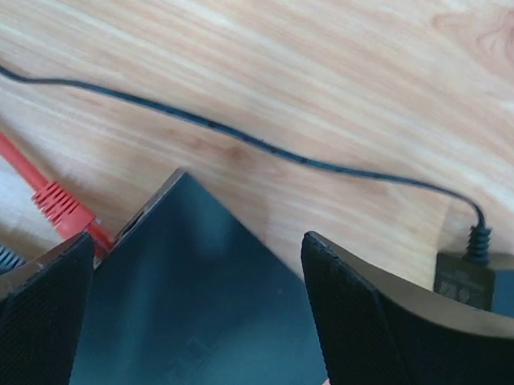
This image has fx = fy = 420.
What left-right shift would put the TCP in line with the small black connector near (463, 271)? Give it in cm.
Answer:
right by 11.6 centimetres
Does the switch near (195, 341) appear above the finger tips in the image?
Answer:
no
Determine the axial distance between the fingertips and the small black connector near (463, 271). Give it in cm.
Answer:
0.9 centimetres
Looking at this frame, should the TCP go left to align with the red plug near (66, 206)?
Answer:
yes
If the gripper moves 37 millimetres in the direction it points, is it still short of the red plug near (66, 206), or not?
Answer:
no
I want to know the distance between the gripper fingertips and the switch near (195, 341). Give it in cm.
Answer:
4.0 centimetres
